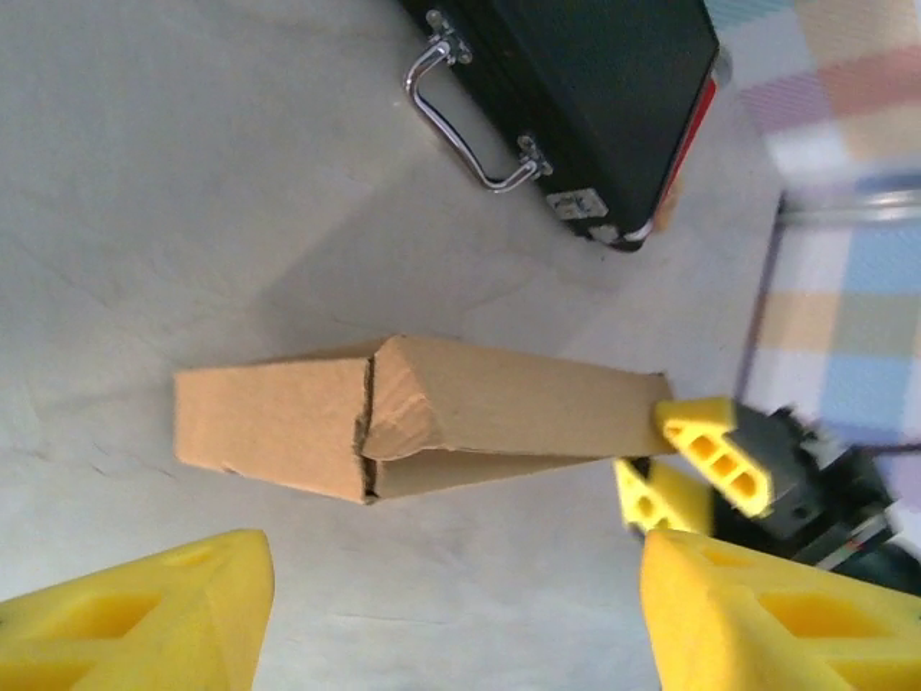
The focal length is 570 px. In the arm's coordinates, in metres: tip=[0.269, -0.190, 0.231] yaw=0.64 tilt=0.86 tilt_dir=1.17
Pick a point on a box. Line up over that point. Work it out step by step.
Box: pixel (397, 416)
Where the gripper would land: (109, 410)
Offset right in the picture ≈ 0.030 m
Offset up in the picture ≈ 0.014 m
Picture right, in the arm's axes = (cos(yaw), sin(yaw)) = (cos(0.64), sin(0.64)) = (0.802, 0.597)
Picture up, in the arm's axes = (-sin(yaw), cos(yaw)) = (-0.597, 0.802)
Move = offset right * picture right + offset up * picture up = 0.030 * (0.802, 0.597) + 0.014 * (-0.597, 0.802) = (0.016, 0.029) m
Goal = tip + move = (0.269, -0.190) + (0.016, 0.029) = (0.285, -0.161) m
Distance to move = sqrt(0.016^2 + 0.029^2) = 0.033 m
Lined up already (within 0.02 m)? 0.033 >= 0.02, so no
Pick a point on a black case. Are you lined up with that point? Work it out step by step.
Black case: pixel (599, 79)
Where the gripper would land: (109, 410)
Offset right in the picture ≈ 0.260 m
Offset up in the picture ≈ 0.188 m
Picture right, in the arm's axes = (cos(yaw), sin(yaw)) = (cos(0.64), sin(0.64)) = (0.802, 0.597)
Picture up, in the arm's axes = (-sin(yaw), cos(yaw)) = (-0.597, 0.802)
Move = offset right * picture right + offset up * picture up = 0.260 * (0.802, 0.597) + 0.188 * (-0.597, 0.802) = (0.096, 0.306) m
Goal = tip + move = (0.269, -0.190) + (0.096, 0.306) = (0.365, 0.116) m
Distance to move = sqrt(0.096^2 + 0.306^2) = 0.321 m
Lined up (within 0.02 m)? 0.321 >= 0.02, so no
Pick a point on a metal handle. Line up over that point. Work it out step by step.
Metal handle: pixel (442, 51)
Where the gripper would land: (109, 410)
Offset right in the picture ≈ 0.161 m
Offset up in the picture ≈ 0.188 m
Picture right, in the arm's axes = (cos(yaw), sin(yaw)) = (cos(0.64), sin(0.64)) = (0.802, 0.597)
Picture up, in the arm's axes = (-sin(yaw), cos(yaw)) = (-0.597, 0.802)
Move = offset right * picture right + offset up * picture up = 0.161 * (0.802, 0.597) + 0.188 * (-0.597, 0.802) = (0.017, 0.247) m
Goal = tip + move = (0.269, -0.190) + (0.017, 0.247) = (0.286, 0.057) m
Distance to move = sqrt(0.017^2 + 0.247^2) = 0.248 m
Lined up already (within 0.02 m)? 0.248 >= 0.02, so no
